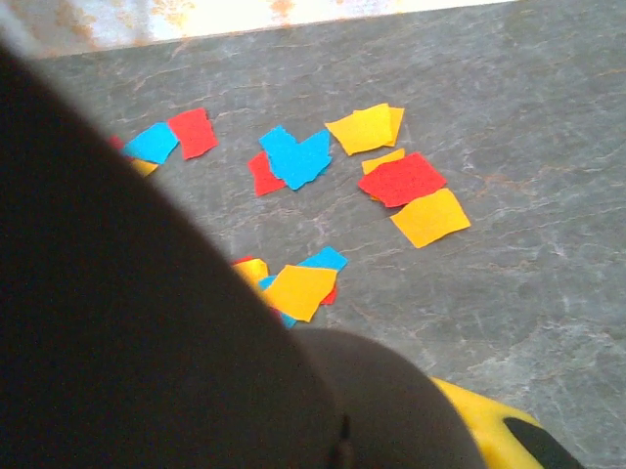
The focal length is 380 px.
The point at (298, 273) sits 12.2 inches from the camera.
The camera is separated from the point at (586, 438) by 8.9 inches.
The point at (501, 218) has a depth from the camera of 12.1 inches.
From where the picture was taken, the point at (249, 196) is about 14.1 inches away.
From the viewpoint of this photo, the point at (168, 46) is 20.1 inches away.
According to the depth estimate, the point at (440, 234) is 12.1 inches from the camera.
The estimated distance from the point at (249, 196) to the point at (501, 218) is 8.6 inches.
